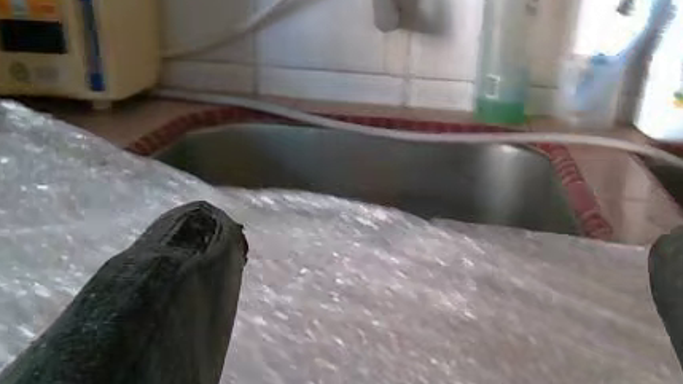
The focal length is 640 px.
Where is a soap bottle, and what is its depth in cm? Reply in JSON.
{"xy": [508, 16], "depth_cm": 68.8}
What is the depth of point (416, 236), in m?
0.356
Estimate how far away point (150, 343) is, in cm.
6.7
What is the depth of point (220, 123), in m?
0.715
